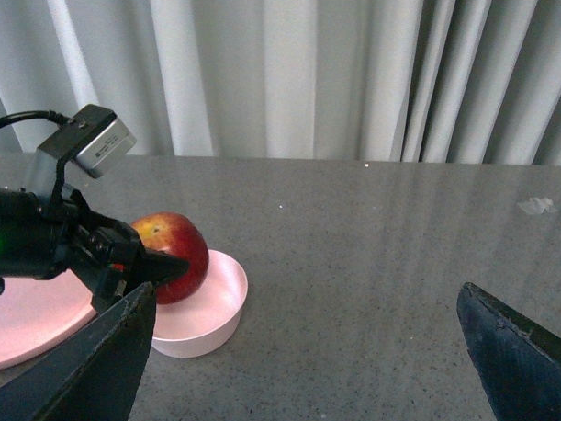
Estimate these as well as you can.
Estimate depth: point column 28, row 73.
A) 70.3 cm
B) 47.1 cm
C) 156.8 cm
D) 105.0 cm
A)
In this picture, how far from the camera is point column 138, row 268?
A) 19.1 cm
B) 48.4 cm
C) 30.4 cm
C)
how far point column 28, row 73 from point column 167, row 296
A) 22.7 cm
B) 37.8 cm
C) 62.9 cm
C)
